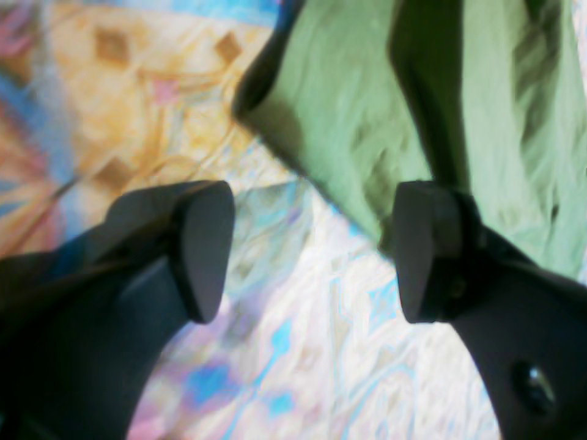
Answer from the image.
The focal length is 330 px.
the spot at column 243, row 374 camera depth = 133 mm
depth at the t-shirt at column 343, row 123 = 146 mm
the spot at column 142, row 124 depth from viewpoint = 97 mm
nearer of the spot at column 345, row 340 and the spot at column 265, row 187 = the spot at column 265, row 187
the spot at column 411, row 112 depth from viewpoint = 177 mm
